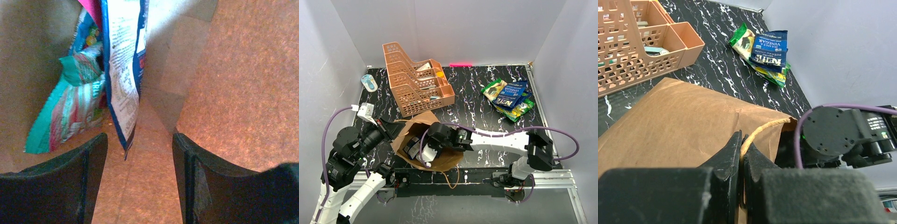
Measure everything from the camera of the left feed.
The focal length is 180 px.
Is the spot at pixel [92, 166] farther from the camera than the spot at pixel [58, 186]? Yes.
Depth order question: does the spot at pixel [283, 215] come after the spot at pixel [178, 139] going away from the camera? No.
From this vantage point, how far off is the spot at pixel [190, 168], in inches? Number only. 3.5
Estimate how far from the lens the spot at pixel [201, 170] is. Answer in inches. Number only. 2.9
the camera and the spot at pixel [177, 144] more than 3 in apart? Yes.
